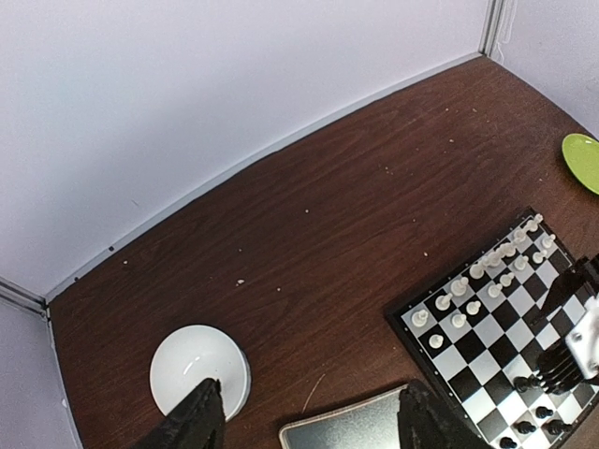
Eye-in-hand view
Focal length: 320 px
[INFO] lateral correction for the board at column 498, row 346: right
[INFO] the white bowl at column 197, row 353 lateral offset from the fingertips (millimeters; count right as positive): -136
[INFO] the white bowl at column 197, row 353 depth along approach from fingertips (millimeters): 190
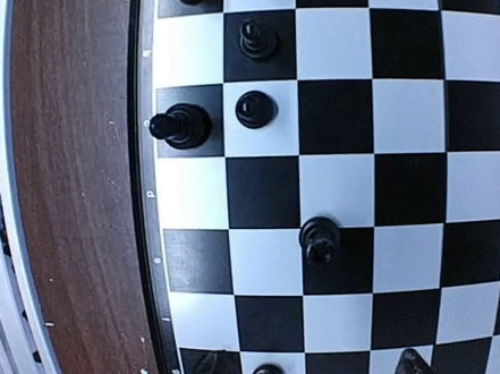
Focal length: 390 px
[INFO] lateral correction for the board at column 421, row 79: right
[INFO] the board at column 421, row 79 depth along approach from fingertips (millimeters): 96
